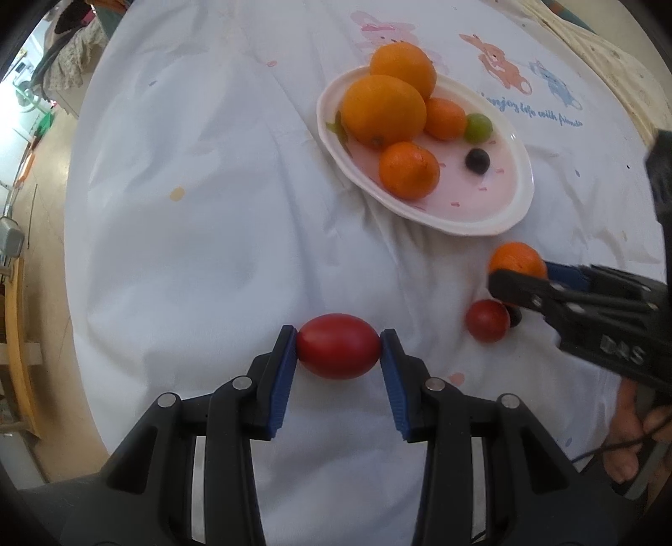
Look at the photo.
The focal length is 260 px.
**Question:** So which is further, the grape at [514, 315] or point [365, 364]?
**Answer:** the grape at [514, 315]

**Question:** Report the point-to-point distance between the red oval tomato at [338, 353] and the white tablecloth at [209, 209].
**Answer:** 11.2 centimeters

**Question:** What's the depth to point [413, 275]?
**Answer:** 16.5 centimeters

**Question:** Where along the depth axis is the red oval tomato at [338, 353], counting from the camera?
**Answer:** 10.7 centimeters

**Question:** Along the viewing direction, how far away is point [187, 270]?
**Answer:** 13.5 centimeters

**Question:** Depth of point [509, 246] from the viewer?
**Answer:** 14.2 centimeters

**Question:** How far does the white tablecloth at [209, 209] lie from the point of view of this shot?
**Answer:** 14.2 centimeters

